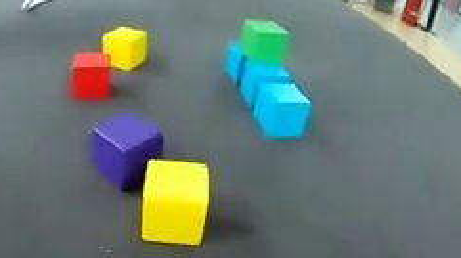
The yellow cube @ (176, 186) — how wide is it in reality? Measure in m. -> 0.030 m
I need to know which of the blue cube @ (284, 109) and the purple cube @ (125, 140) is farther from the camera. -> the blue cube
